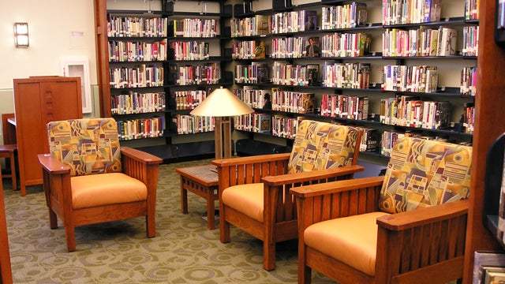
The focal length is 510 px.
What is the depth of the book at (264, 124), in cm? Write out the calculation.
Edges: (263, 113), (263, 132)
Physical size: about 26.8 cm
Apparent size = 132 - 113 = 19 px
Distance from the camera = focal length * physical size / apparent size = 510 * 26.8 / 19 = 719.4 cm
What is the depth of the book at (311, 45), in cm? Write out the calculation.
Edges: (312, 37), (312, 57)
Physical size: about 24.6 cm
Apparent size = 57 - 37 = 20 px
Distance from the camera = focal length * physical size / apparent size = 510 * 24.6 / 20 = 627.3 cm
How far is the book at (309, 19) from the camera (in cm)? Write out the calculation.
Edges: (309, 10), (309, 30)
Physical size: about 24.5 cm
Apparent size = 30 - 10 = 20 px
Distance from the camera = focal length * physical size / apparent size = 510 * 24.5 / 20 = 624.8 cm
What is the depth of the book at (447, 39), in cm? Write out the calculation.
Edges: (447, 27), (446, 56)
Physical size: about 25.9 cm
Apparent size = sqrt((447 - 446)^2 + (56 - 27)^2) = 29 px
Distance from the camera = focal length * physical size / apparent size = 510 * 25.9 / 29 = 455.5 cm
